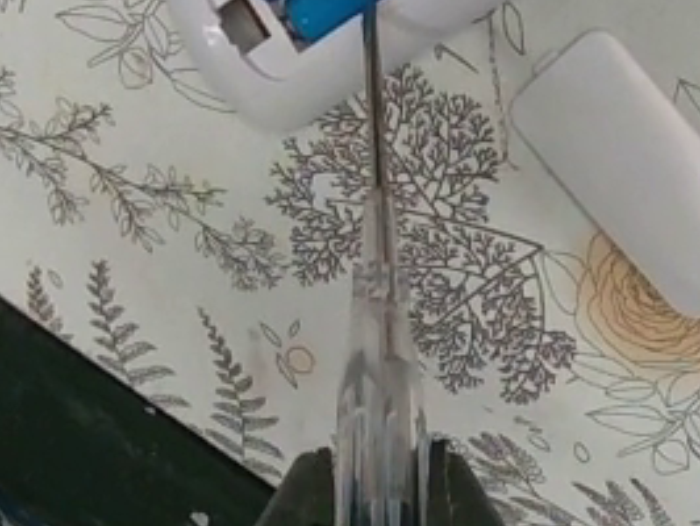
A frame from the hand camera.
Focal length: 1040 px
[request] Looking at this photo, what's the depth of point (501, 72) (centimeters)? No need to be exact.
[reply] 22
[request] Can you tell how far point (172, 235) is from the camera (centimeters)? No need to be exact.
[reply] 25
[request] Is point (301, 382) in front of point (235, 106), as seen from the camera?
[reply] No.
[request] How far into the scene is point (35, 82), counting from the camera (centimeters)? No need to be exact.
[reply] 25
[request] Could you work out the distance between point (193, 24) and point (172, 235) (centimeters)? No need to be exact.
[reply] 6
